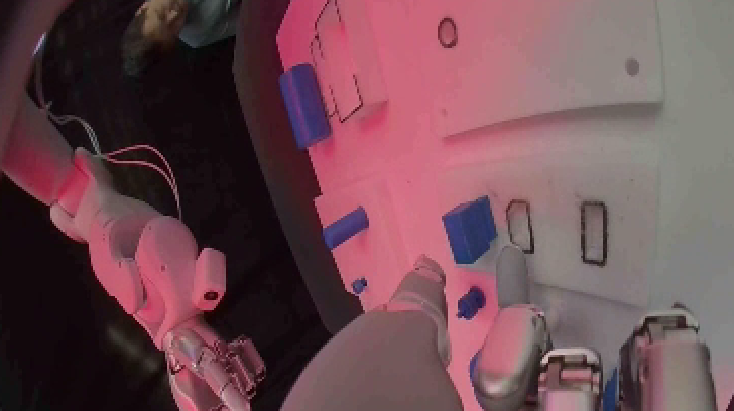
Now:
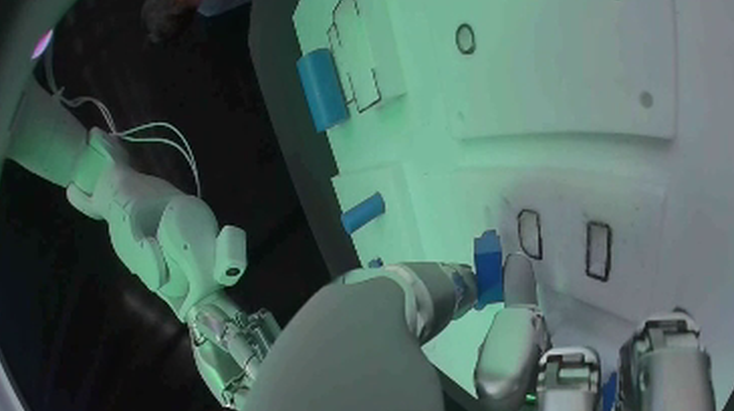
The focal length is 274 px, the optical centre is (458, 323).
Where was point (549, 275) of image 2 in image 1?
[542, 267]
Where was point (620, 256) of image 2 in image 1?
[617, 236]
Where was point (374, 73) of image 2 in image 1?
[355, 78]
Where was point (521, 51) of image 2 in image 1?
[504, 36]
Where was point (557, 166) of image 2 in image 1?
[545, 151]
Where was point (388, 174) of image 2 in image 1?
[370, 185]
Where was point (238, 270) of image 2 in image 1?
[217, 295]
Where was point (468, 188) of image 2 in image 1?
[454, 187]
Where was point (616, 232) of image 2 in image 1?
[611, 210]
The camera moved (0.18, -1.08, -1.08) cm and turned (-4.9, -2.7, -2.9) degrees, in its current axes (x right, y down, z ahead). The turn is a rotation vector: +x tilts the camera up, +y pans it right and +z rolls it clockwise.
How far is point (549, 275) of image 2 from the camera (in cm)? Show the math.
In image 1: (542, 267)
Lens distortion: too large to triangulate
Depth by eye ≈ 14.0 cm
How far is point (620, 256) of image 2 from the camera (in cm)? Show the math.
In image 1: (617, 236)
Lens distortion: too large to triangulate
Depth by eye ≈ 10.5 cm
